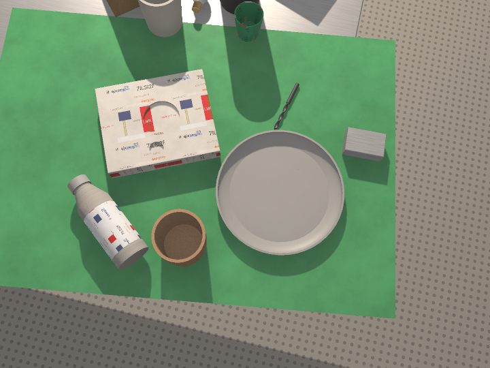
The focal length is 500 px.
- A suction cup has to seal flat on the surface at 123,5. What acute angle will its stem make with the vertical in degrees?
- 89 deg
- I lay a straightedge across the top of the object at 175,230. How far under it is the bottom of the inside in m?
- 0.074 m
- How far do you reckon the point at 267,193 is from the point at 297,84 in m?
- 0.181 m
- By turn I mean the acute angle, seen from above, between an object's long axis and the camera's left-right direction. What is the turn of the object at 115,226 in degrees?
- 51 deg
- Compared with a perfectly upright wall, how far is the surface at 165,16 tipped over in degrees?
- 3 deg
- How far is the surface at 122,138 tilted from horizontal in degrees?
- 0 deg
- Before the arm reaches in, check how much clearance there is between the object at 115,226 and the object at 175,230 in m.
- 0.013 m
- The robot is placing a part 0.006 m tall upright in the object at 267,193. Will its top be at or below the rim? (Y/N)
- Y
